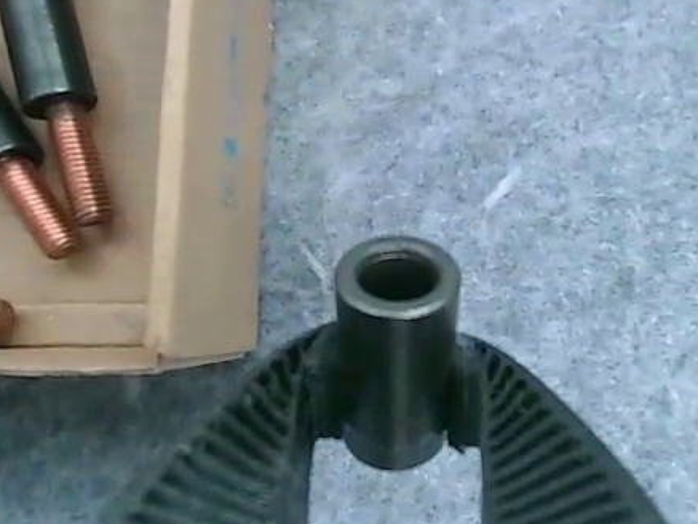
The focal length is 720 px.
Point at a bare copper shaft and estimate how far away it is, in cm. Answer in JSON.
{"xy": [21, 181], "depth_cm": 18.2}
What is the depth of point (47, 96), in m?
0.180
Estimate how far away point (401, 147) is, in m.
0.190
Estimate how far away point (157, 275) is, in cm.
13.4
